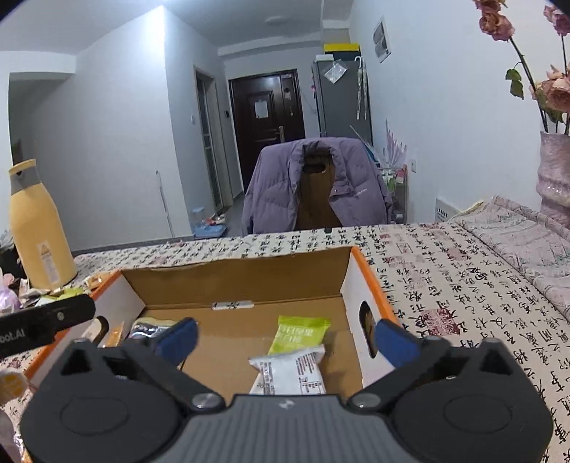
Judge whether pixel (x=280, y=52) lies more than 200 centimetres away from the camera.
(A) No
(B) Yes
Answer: B
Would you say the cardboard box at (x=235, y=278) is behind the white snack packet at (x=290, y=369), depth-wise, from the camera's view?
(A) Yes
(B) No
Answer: A
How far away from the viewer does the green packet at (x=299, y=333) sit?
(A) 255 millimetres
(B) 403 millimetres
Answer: A
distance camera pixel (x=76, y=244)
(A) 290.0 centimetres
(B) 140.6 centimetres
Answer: A
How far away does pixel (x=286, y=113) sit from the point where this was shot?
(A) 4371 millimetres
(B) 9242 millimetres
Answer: A
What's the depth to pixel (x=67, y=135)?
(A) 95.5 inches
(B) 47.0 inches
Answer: A
